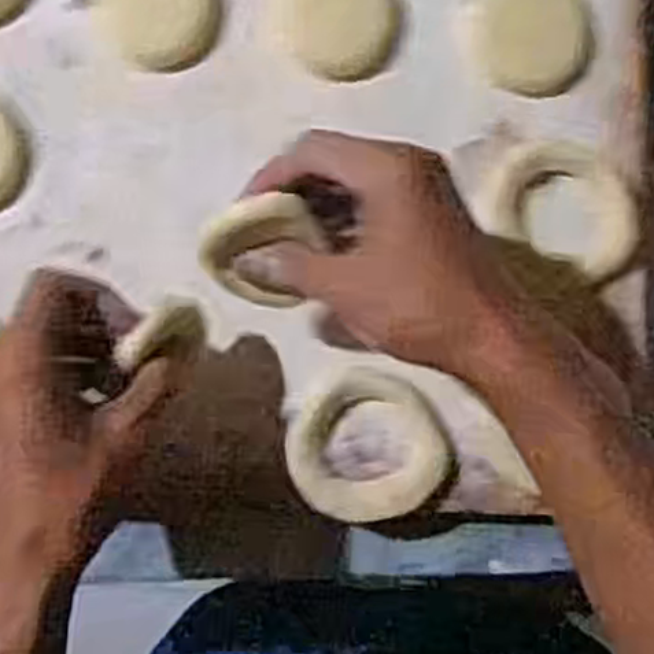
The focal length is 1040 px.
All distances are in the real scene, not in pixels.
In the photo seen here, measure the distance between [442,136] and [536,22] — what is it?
0.244ft

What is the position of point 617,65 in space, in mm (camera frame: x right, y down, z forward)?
(147, -131, 539)

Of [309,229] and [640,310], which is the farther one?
[640,310]

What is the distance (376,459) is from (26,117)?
241 mm

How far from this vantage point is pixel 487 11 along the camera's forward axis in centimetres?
54.0

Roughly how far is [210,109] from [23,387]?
0.186 meters

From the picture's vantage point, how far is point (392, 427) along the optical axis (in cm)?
51.8

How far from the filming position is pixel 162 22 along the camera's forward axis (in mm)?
539

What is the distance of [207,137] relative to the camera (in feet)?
1.761

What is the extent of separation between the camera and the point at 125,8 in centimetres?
54.1

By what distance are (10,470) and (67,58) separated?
0.225 meters

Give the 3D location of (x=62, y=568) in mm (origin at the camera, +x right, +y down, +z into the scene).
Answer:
(-106, 97, 414)

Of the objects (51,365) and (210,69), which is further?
(210,69)

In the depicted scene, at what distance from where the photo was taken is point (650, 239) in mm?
543

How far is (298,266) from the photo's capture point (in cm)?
46.2

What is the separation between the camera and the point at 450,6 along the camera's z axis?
21.29 inches

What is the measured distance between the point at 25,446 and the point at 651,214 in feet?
1.082

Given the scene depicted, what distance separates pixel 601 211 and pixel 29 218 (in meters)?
0.285

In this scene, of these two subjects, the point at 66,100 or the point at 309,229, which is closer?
the point at 309,229

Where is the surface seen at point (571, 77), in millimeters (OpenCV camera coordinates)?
(123, -124, 536)

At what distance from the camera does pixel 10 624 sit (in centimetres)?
39.9
